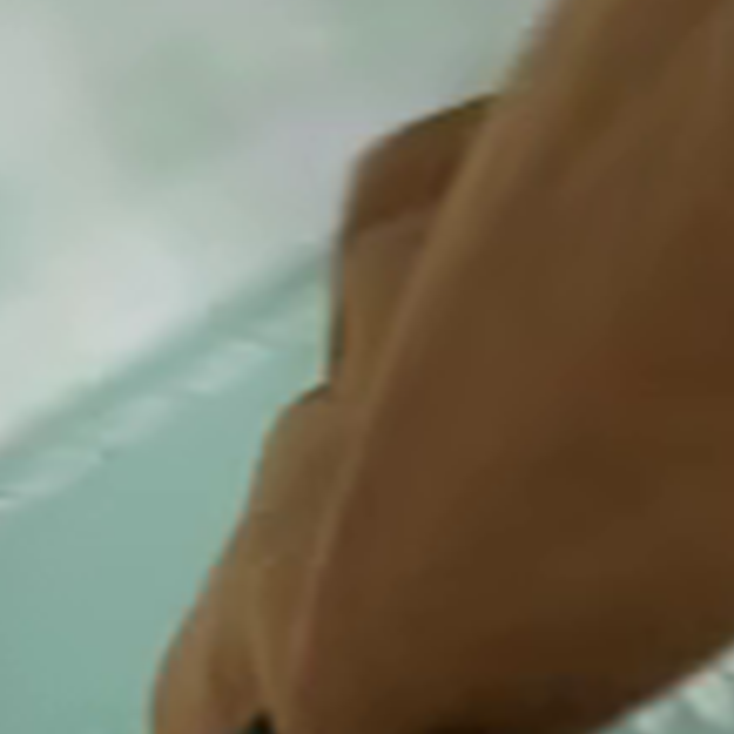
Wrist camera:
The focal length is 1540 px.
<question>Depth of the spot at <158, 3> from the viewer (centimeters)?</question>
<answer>Around 49.5 cm.</answer>
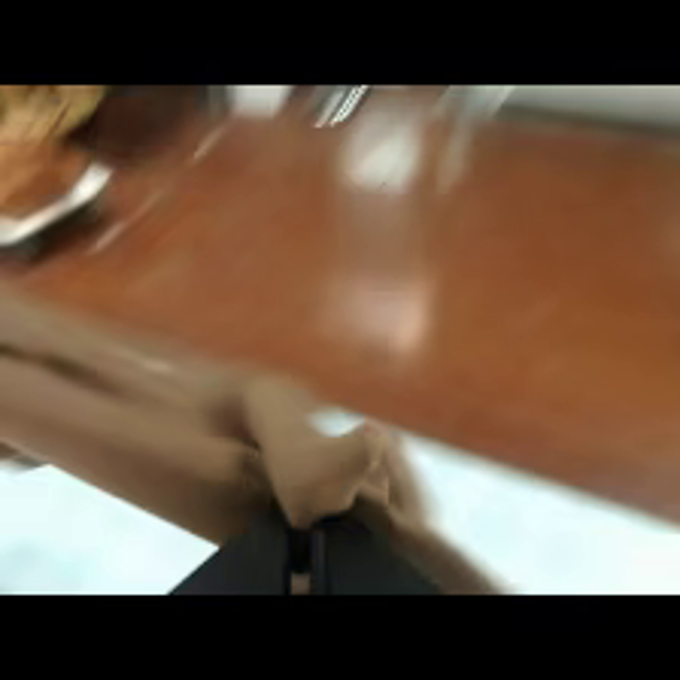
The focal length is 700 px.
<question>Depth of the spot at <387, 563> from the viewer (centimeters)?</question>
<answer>Around 14.4 cm.</answer>
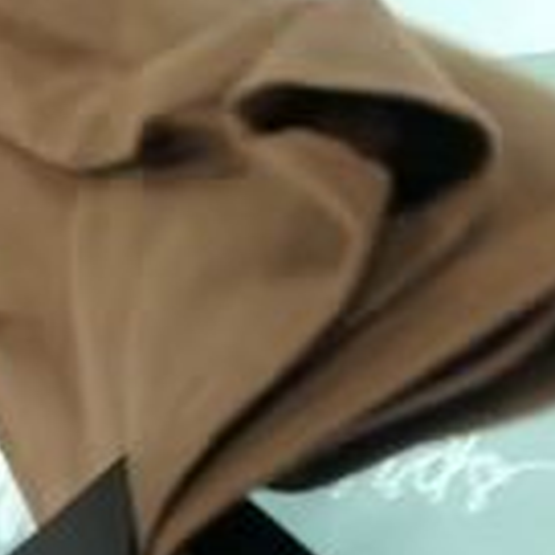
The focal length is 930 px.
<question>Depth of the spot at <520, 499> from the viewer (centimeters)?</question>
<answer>Around 33.6 cm.</answer>
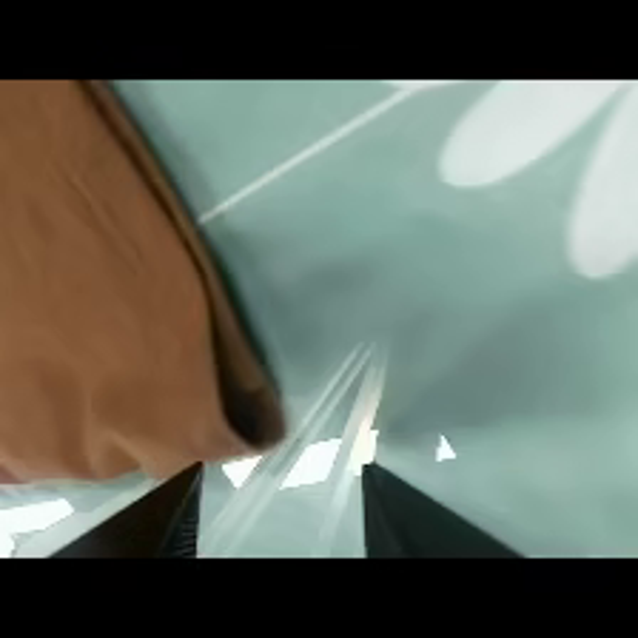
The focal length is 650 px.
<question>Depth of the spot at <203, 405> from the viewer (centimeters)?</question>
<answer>Around 19.6 cm.</answer>
